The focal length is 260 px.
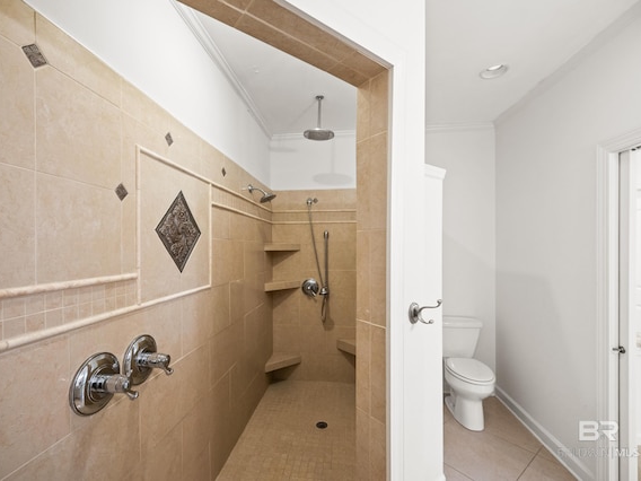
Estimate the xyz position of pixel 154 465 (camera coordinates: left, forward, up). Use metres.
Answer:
(0.65, 1.00, -0.88)

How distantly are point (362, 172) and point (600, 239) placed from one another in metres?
1.51

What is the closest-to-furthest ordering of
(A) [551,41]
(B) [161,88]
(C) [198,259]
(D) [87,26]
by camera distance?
1. (D) [87,26]
2. (B) [161,88]
3. (C) [198,259]
4. (A) [551,41]

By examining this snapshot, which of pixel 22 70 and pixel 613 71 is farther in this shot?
pixel 613 71

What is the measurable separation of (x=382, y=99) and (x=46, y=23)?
0.99m

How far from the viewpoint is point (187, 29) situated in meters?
1.27

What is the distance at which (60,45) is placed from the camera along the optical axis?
0.67 m

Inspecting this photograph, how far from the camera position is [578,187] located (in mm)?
1740

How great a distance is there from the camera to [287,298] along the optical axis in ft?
9.12

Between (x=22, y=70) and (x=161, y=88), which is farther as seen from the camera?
(x=161, y=88)

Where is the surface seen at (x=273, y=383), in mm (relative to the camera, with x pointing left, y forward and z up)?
(494, 2694, -1469)

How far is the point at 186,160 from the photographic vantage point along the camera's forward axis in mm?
1236

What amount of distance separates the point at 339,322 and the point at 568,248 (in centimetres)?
190

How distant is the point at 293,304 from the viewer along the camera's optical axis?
9.11 ft

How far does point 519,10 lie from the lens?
1404 millimetres

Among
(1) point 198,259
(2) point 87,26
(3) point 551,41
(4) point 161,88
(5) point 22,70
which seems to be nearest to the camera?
(5) point 22,70

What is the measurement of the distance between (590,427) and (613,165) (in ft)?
4.95

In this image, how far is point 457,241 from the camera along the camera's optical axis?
8.70 feet

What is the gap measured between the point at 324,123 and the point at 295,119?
31 cm

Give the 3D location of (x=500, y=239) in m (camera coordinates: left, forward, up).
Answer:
(-1.66, 2.53, 0.00)

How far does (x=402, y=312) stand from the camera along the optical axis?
98 centimetres

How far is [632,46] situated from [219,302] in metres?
2.59

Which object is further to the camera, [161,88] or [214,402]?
[214,402]
